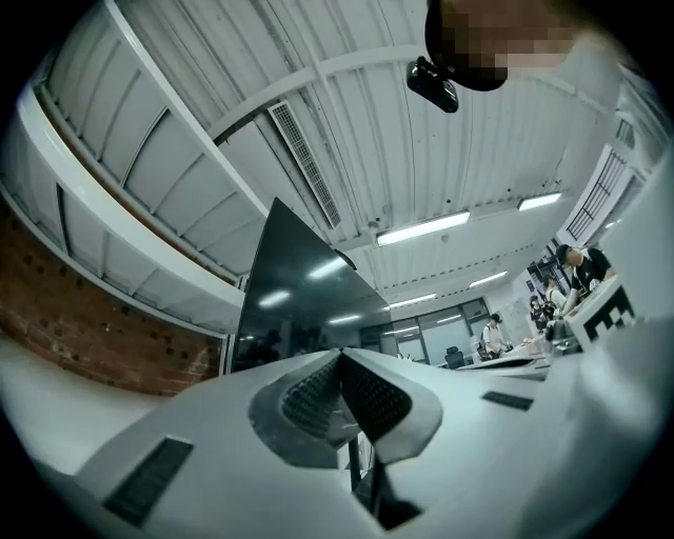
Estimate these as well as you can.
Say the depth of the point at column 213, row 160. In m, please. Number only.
0.4
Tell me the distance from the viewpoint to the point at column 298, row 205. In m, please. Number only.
1.4
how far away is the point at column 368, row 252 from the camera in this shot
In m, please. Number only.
2.6
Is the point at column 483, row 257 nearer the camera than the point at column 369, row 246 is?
no
